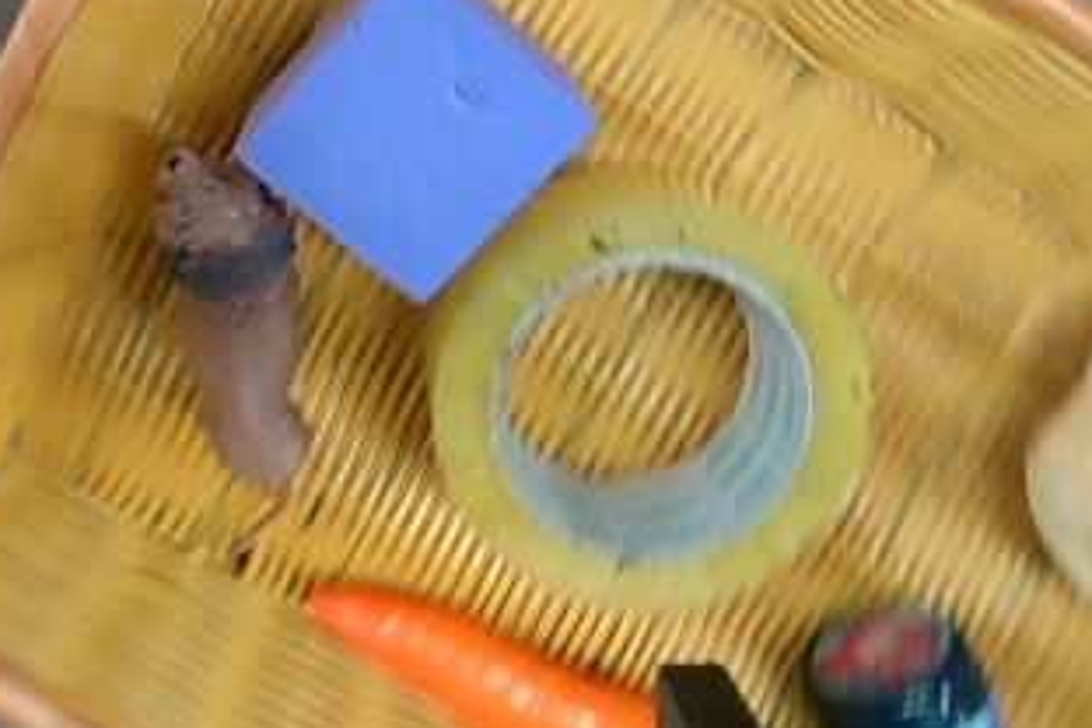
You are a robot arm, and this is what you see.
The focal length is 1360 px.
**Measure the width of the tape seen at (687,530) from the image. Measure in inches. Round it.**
Best guess: 4 in.

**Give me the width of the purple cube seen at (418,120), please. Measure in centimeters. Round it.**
My estimate is 6 cm.

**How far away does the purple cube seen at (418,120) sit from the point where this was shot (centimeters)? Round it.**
Looks like 31 cm.

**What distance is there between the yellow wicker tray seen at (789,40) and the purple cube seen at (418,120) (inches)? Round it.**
Around 5 in, point to point.

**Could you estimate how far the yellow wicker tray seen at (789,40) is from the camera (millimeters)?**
Roughly 367 mm.

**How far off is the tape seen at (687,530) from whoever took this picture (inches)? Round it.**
About 14 in from the camera.

